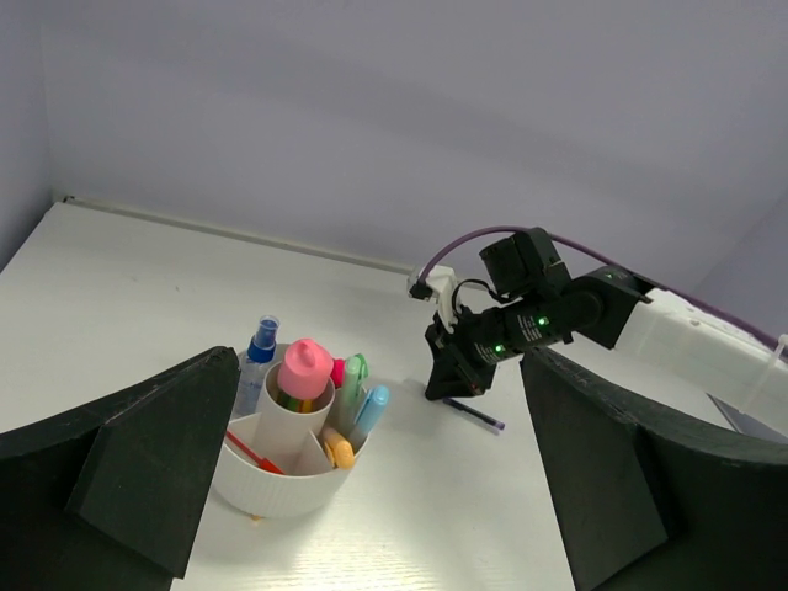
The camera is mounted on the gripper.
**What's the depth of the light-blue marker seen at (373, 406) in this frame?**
16.0 in

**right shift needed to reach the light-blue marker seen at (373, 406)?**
no

